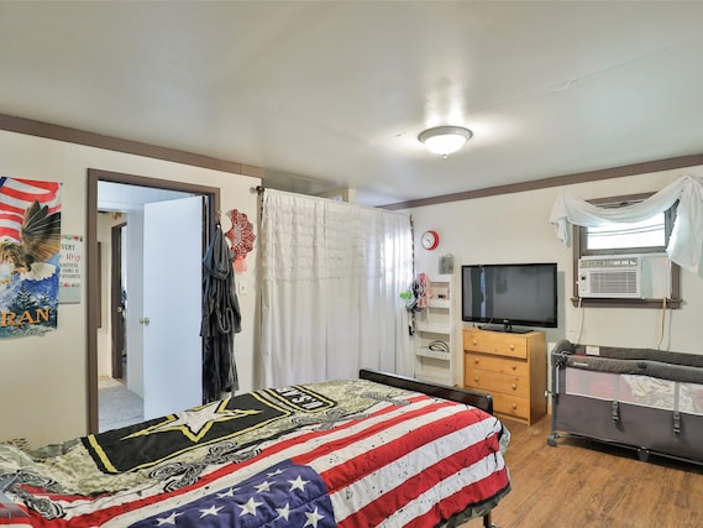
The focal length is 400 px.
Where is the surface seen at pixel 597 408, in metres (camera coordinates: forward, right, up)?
(3.03, 1.93, -1.13)

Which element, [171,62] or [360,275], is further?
[360,275]

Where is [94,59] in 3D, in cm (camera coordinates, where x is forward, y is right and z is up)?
(179, -113, 90)

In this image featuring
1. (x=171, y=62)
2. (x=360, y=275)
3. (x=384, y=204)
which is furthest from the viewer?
(x=384, y=204)

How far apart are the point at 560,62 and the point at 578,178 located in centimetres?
231

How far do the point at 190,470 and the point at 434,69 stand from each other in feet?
6.43

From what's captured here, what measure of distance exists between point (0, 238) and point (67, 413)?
112 centimetres

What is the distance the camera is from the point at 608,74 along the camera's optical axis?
6.12ft

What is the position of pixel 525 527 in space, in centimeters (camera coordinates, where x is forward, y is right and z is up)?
(214, 96, -145)

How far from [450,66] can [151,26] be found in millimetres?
1249

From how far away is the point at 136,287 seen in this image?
4939 millimetres

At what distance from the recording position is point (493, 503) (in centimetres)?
184

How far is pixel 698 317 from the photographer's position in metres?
3.08

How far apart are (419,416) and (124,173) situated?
2.49 m

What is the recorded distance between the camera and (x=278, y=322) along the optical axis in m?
3.53

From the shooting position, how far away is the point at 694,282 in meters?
3.10

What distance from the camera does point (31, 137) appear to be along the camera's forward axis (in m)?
2.43

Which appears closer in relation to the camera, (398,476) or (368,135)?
(398,476)

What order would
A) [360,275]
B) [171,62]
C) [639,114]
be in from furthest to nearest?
[360,275]
[639,114]
[171,62]

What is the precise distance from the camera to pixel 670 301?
3.18m

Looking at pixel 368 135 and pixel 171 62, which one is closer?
pixel 171 62

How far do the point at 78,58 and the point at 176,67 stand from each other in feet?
1.29

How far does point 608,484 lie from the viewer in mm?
2577
